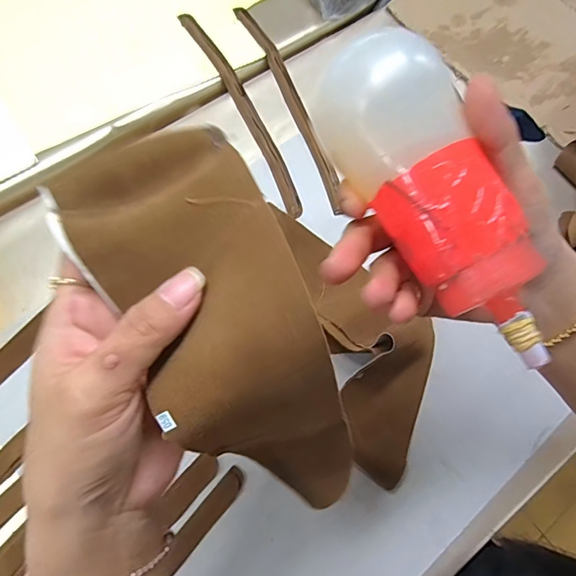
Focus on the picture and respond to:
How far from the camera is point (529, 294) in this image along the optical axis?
0.24 meters

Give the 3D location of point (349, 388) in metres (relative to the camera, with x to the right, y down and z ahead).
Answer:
(0.055, 0.089, 0.394)

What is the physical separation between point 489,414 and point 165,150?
36.4 centimetres

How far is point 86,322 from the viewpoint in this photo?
18.4 cm

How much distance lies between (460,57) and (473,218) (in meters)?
0.49

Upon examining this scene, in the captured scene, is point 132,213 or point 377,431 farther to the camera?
point 377,431

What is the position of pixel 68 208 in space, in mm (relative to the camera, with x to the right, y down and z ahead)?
(-93, -34, 188)

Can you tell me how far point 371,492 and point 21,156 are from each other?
1.614ft

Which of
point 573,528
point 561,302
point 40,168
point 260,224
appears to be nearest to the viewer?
point 260,224

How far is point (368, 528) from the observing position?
38.0 cm

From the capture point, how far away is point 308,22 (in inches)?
22.61

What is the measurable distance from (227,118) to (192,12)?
17.2 centimetres

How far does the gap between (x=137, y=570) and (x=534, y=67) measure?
0.65 metres

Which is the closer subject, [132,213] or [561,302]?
[132,213]

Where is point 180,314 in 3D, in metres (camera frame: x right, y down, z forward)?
(-0.042, 0.010, 0.173)

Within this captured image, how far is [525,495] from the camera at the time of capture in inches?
15.51

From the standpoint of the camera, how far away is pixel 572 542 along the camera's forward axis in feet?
3.32

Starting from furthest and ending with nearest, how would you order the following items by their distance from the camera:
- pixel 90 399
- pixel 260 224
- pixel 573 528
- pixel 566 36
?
pixel 573 528
pixel 566 36
pixel 260 224
pixel 90 399

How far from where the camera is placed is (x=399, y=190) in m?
0.19

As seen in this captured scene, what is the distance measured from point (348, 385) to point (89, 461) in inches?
10.47

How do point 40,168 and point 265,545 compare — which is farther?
point 40,168

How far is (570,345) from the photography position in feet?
0.84

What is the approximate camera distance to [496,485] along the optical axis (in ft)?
1.29
